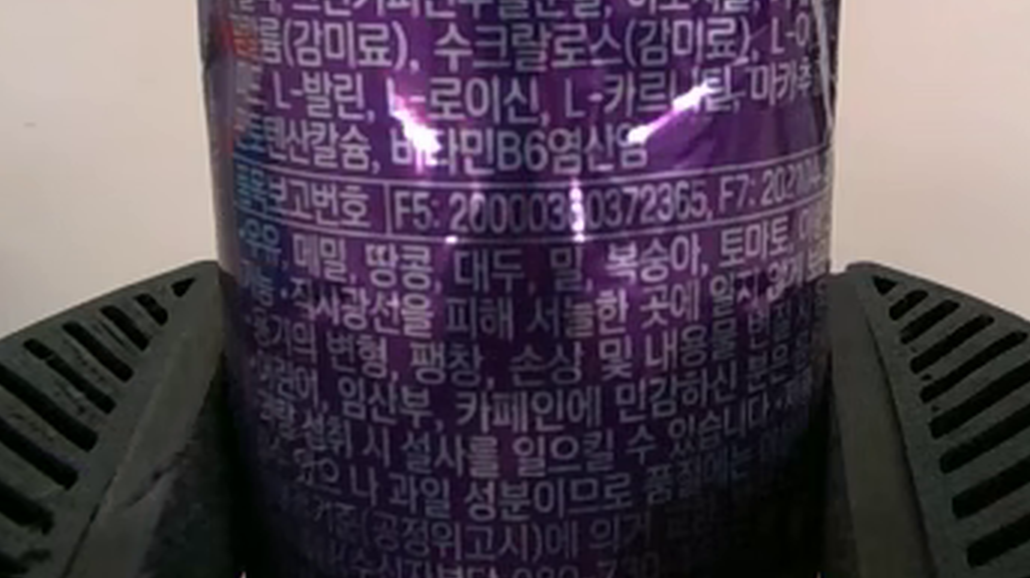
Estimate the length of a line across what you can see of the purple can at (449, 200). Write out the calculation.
Physical size ~ 5.2 cm
Edges: (220, 200), (827, 200)
Size in pixels = 827 - 220 = 607 px
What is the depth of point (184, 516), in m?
0.09
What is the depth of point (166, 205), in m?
0.31
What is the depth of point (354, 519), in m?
0.10
